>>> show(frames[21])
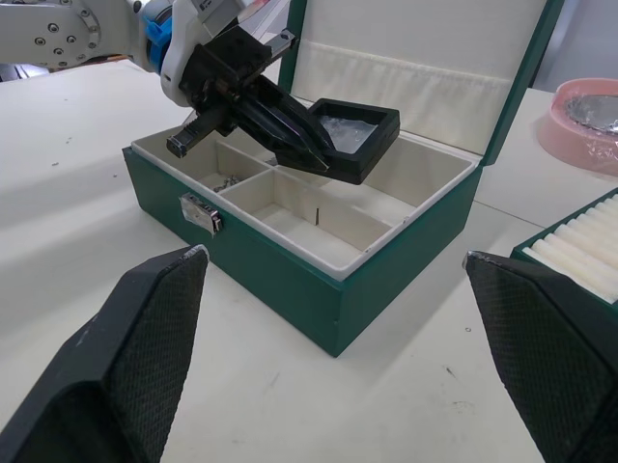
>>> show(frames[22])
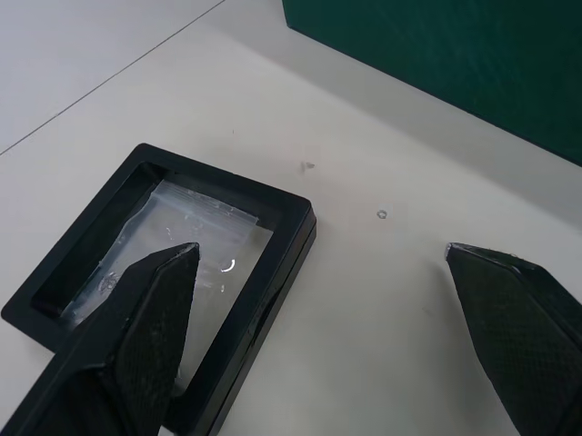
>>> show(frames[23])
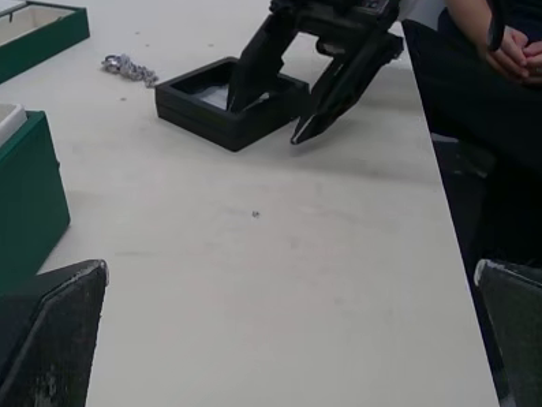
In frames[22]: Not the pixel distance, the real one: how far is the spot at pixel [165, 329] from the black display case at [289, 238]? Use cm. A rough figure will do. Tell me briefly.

Close to 4 centimetres.

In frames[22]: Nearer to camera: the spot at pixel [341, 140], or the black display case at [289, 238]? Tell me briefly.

The black display case at [289, 238] is the nearer one.

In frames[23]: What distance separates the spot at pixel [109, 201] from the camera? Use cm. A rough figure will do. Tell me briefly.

It's 27 centimetres away.

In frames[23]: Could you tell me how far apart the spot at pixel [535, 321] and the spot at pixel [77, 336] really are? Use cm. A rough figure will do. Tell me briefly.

I'd say 7 centimetres.

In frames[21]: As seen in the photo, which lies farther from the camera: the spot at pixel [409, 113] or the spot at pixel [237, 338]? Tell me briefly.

The more distant is the spot at pixel [409, 113].

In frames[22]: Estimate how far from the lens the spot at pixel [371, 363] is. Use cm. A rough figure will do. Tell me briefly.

The camera is 10 centimetres from the spot at pixel [371, 363].

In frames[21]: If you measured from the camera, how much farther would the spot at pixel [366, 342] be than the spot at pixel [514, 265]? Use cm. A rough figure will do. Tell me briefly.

14 centimetres more distance.

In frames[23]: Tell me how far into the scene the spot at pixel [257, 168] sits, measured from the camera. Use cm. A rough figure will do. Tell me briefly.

It's about 29 centimetres away.

